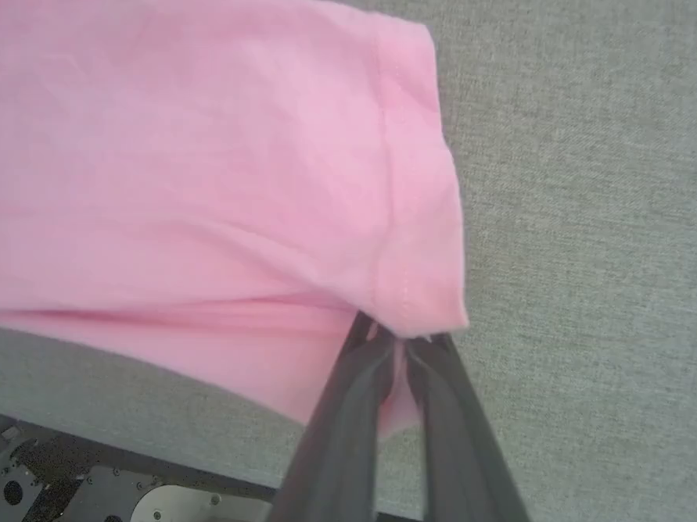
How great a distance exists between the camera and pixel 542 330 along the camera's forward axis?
0.416ft

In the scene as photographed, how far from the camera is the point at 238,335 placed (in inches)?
5.51

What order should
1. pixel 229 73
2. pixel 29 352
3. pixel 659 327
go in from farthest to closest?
pixel 29 352 > pixel 229 73 > pixel 659 327

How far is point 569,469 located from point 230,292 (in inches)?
5.17

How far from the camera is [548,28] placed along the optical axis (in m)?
0.130

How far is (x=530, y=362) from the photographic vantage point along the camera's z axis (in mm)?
127

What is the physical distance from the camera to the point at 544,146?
0.129m

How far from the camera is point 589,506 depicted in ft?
0.406

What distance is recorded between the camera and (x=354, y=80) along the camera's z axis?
13.6cm

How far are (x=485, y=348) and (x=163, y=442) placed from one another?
13.2 centimetres

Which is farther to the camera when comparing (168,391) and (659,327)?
(168,391)

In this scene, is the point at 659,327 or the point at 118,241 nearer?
the point at 659,327

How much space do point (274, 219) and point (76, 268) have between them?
7.8cm

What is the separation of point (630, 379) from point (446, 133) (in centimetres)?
10.5

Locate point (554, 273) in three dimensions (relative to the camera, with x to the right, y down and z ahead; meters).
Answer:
(0.070, 0.004, 0.126)

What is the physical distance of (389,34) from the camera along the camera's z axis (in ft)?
0.446

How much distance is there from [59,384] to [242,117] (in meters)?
0.136

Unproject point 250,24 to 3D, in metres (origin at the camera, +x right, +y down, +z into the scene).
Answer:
(-0.035, -0.086, 0.140)

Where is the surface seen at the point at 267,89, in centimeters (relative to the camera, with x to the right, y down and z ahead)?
(-2.9, -6.1, 13.9)

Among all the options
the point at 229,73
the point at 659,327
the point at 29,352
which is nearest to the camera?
the point at 659,327

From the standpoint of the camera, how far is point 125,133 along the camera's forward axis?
0.151 meters

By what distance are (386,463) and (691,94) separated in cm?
16.8

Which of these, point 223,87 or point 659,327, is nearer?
point 659,327
